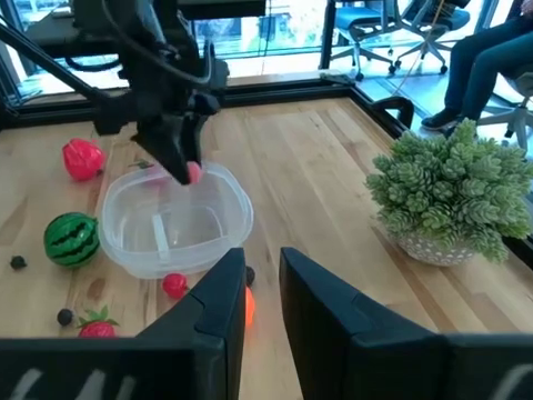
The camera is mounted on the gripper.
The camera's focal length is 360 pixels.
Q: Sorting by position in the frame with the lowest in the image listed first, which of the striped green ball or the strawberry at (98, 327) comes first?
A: the strawberry
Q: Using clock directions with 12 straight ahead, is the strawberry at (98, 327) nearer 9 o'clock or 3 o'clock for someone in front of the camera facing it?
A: 3 o'clock
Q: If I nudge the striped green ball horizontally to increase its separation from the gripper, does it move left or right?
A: left
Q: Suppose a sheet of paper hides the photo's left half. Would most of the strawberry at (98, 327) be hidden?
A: yes
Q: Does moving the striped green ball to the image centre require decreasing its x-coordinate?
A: no
